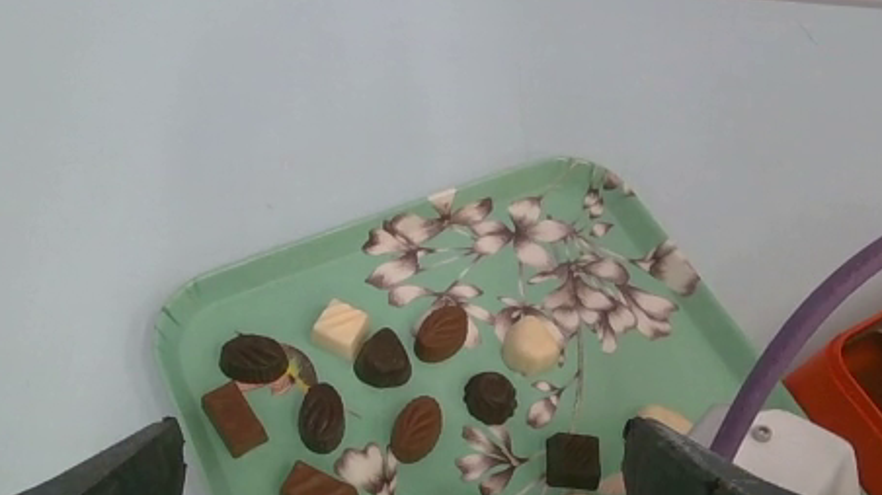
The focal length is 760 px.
Projected onto the approach axis, the distance from the fingertips to the green floral tray at column 553, row 238 comes to 27.4 cm.
For the fingertips to be even with the chocolate at column 223, row 404, the arm must advance 14.3 cm.
With the gripper as reference, the green floral tray at column 553, row 238 sits to the right.
The arm's lateral step to align the jaws with the chocolate at column 223, row 404 is 9.3 cm left.
